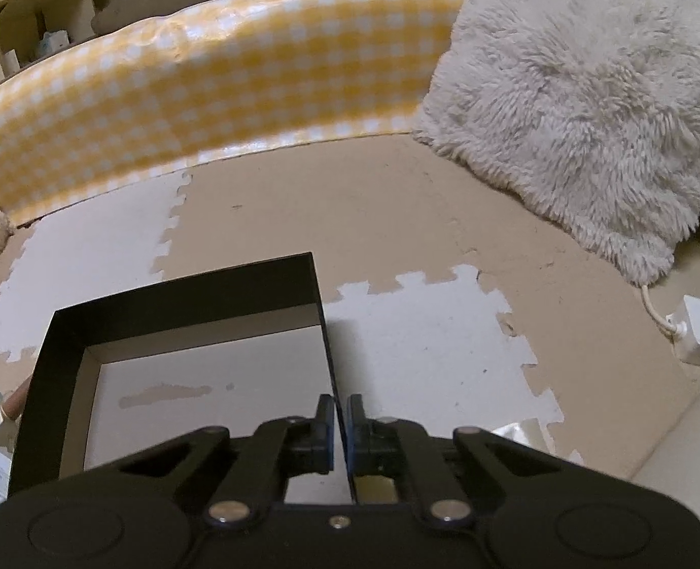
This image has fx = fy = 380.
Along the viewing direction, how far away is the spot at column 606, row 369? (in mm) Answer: 228 mm
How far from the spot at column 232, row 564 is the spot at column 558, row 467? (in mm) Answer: 64 mm
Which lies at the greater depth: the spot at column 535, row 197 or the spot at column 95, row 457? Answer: the spot at column 535, row 197
